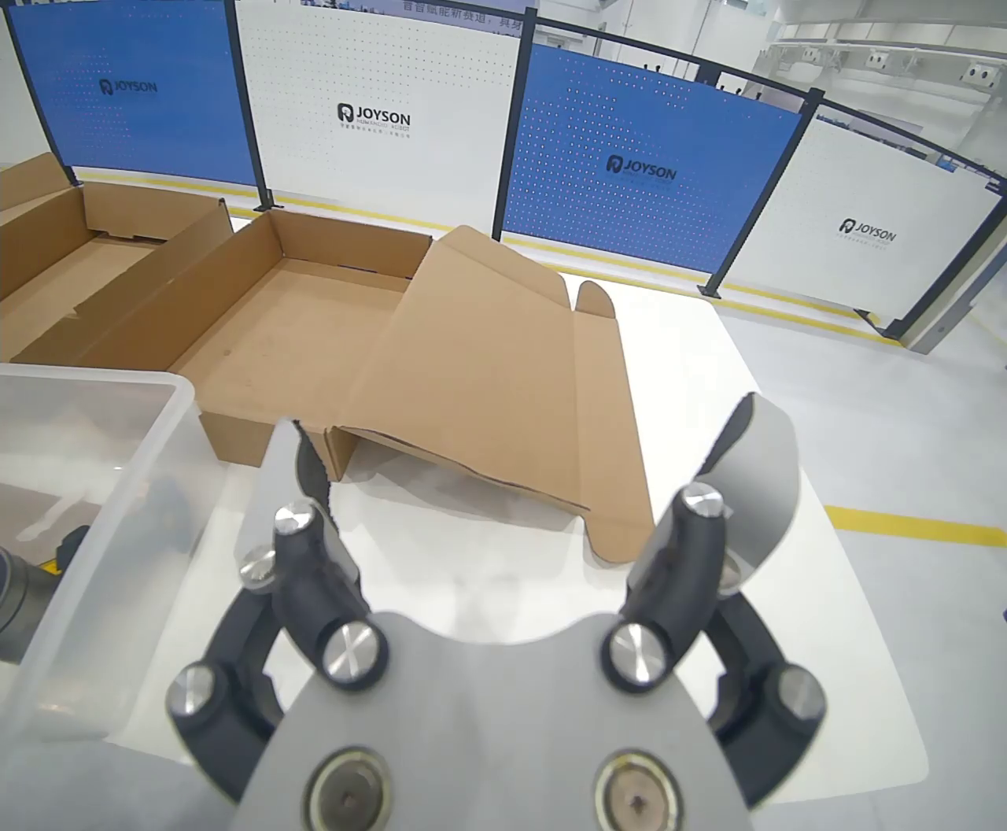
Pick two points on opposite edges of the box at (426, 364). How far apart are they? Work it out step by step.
Physical size ≈ 47.8 cm
Edges: (155, 293), (634, 419)
Apparent size = √((634 − 155)² + (419 − 293)²) = 495 px
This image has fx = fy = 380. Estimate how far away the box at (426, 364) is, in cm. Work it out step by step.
Distance from the camera = focal length × physical size ÷ apparent size = 380 × 47.8 ÷ 495 = 36.7 cm
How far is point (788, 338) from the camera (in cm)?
209.8
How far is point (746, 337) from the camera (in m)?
2.029
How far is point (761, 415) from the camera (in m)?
0.089
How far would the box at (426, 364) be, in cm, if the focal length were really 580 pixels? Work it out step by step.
Distance from the camera = focal length × physical size ÷ apparent size = 580 × 47.8 ÷ 495 = 56.0 cm
